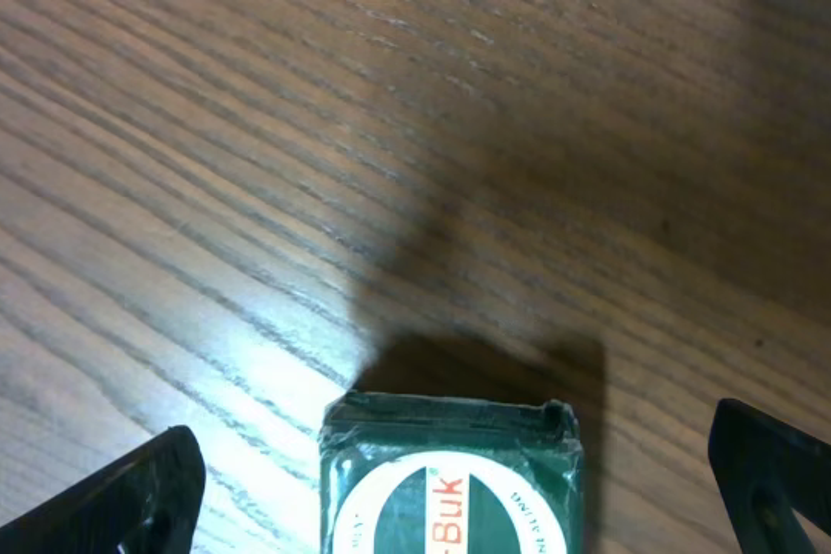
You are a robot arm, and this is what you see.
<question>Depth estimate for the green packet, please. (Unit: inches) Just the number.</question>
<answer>4.5</answer>
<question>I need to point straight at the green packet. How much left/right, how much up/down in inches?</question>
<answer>right by 0.1, down by 0.7</answer>
